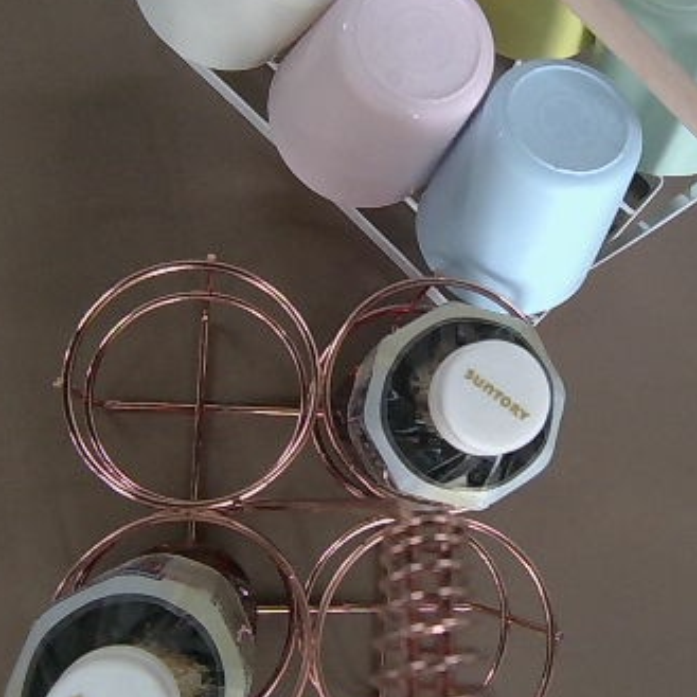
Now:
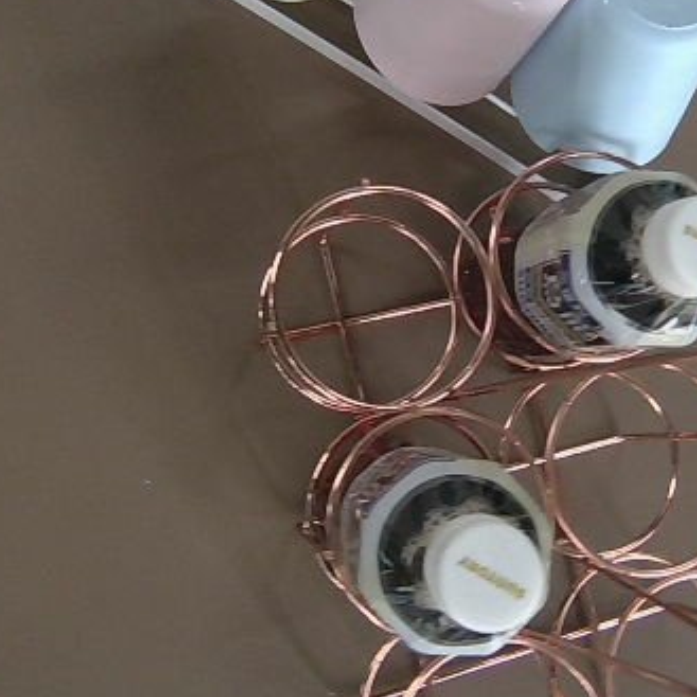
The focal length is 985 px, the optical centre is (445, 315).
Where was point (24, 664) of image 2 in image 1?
out of view
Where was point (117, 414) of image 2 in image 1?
out of view
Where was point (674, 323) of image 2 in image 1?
[464, 480]
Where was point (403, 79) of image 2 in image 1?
[298, 167]
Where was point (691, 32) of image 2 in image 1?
[583, 179]
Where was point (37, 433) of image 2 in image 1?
out of view
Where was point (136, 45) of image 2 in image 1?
[75, 81]
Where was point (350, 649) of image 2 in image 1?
out of view
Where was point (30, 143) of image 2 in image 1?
out of view
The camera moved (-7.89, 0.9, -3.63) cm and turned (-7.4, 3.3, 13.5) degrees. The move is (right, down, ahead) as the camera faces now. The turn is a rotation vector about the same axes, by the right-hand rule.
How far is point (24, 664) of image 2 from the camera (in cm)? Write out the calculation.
Same point in image 1: out of view, so can't triangulate
Estimated depth ≈ 43.2 cm
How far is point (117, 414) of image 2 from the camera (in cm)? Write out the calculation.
Same point in image 1: out of view, so can't triangulate
Estimated depth ≈ 45.2 cm
